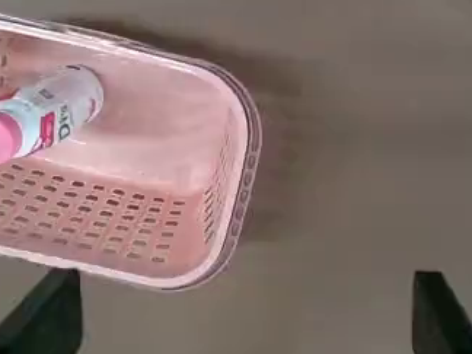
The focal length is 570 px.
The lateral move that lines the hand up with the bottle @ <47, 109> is 0.189 meters to the left.
